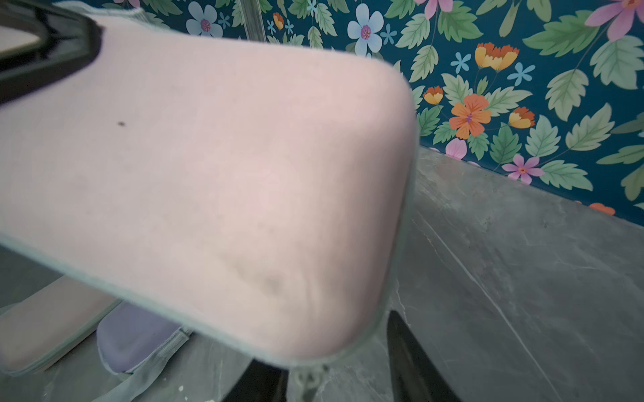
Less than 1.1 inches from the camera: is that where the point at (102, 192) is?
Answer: no
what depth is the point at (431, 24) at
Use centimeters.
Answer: about 38.4 centimeters
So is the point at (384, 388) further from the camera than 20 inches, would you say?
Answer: no
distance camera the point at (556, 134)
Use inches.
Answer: about 14.1 inches
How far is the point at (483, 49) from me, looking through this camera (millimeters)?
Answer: about 358 millimeters
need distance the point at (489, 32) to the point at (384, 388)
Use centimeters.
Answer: about 46.9 centimeters
